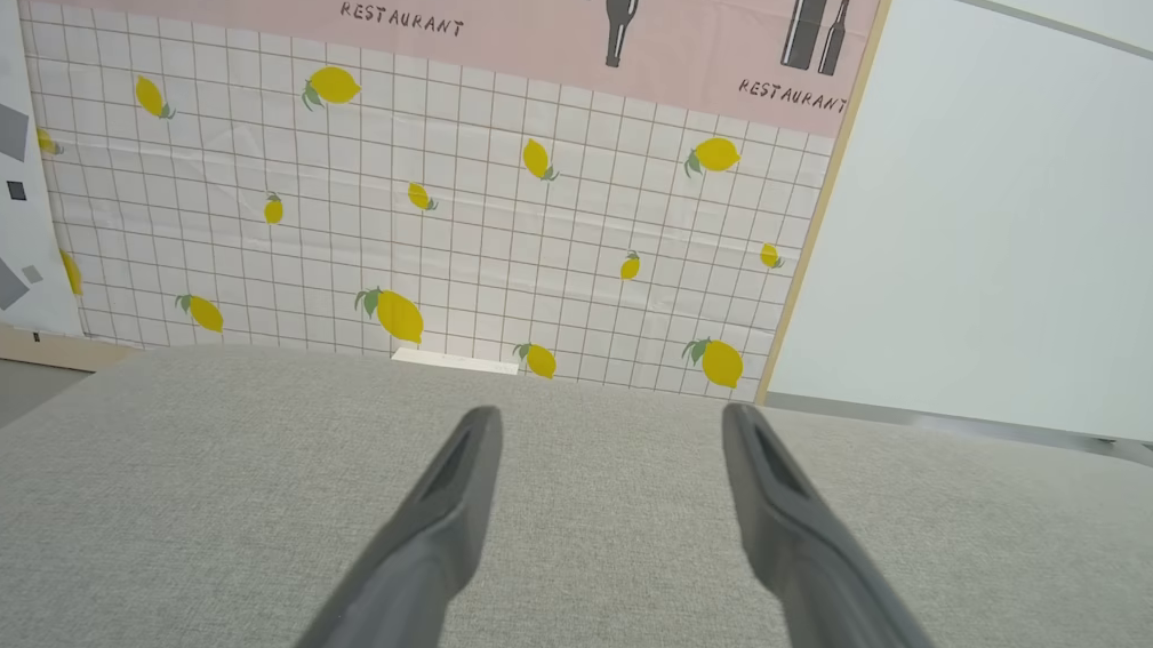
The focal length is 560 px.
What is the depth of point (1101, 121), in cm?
96.5
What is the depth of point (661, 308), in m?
0.975
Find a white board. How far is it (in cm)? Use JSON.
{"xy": [1071, 199], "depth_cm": 102.8}
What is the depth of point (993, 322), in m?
1.139
